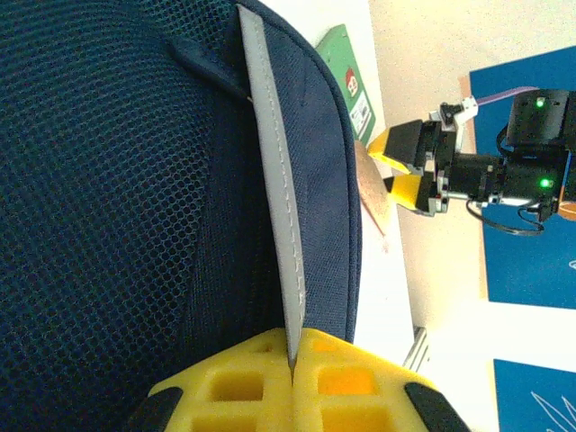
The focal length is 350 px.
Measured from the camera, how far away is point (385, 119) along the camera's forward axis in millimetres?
670

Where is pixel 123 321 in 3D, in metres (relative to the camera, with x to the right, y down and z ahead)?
(-0.039, 0.025, 0.082)

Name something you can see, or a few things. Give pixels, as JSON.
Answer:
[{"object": "backpack", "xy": [136, 180]}]

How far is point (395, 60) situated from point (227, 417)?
67.8cm

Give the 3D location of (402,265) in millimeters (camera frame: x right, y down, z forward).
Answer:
(208, 95, 647)

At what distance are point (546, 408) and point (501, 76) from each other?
2.017 feet

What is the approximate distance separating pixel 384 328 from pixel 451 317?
0.758 ft

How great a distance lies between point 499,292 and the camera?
65.0cm

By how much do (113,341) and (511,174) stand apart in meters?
0.420

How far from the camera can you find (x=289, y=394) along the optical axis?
0.062 metres

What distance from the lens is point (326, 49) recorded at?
0.417m

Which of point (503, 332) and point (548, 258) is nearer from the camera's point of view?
point (548, 258)

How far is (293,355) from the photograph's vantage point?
0.075 metres

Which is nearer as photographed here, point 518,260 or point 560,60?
point 560,60

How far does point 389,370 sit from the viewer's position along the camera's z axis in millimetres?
68

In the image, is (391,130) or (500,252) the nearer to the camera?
(391,130)

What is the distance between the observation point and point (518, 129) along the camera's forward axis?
0.380m

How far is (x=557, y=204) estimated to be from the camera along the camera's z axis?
0.371 metres
